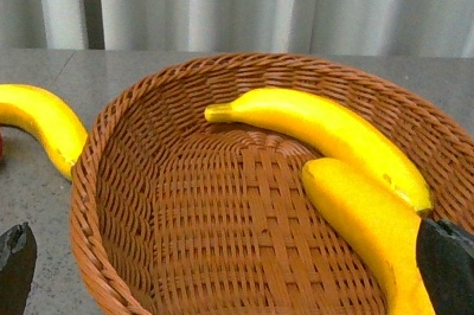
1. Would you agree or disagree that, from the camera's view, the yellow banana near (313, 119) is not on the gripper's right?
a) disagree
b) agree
a)
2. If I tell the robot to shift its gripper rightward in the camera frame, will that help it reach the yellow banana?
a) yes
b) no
a)
